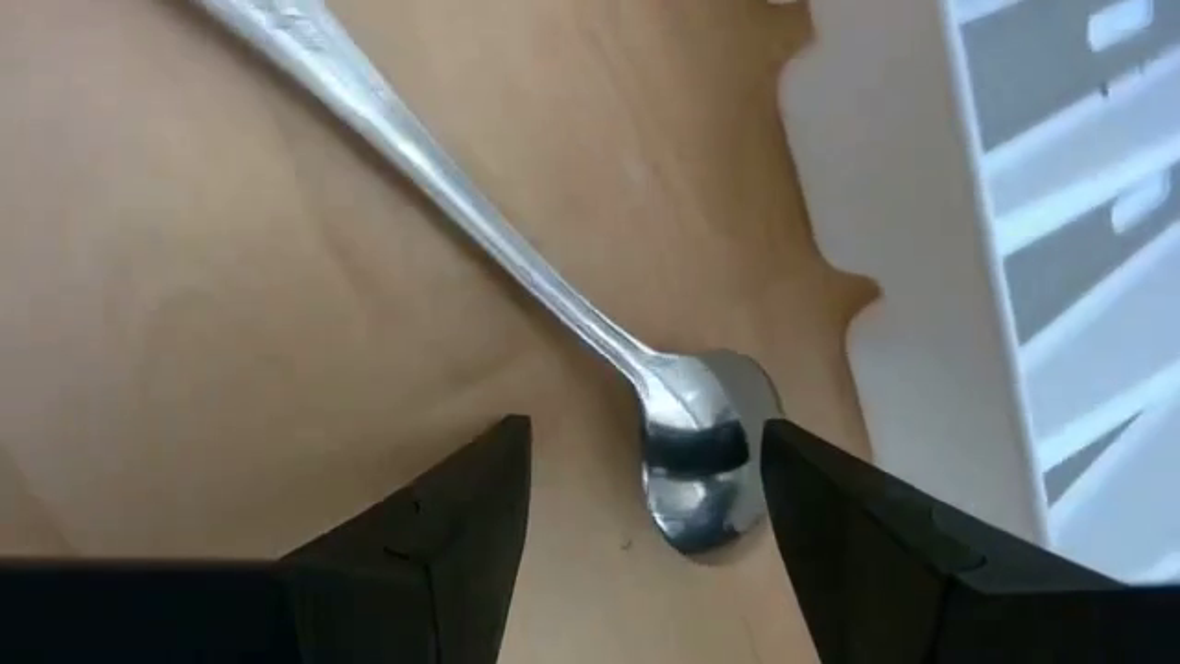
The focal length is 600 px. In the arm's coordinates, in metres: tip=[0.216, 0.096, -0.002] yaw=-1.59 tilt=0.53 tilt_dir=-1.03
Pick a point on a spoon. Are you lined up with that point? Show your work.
Spoon: at (692, 452)
Going straight down, the gripper lands at: (631, 428)
Error right in the image ≈ 0.012 m
Error up in the image ≈ -0.006 m
Image right, in the arm's axes = (cos(yaw), sin(yaw)) = (cos(-1.59), sin(-1.59)) = (-0.019, -1.000)
Image up, in the arm's axes = (-sin(yaw), cos(yaw)) = (1.000, -0.019)
Move = error right × image right + error up × image up = 0.012 × (-0.019, -1.000) + (-0.006) × (1.000, -0.019) = (-0.006, -0.012) m
Goal = tip + move = (0.216, 0.096) + (-0.006, -0.012) = (0.210, 0.084) m
Distance to move = √((-0.006)² + (-0.012)²) = 0.013 m
Lined up (within 0.02 m)? 0.013 < 0.02, so yes
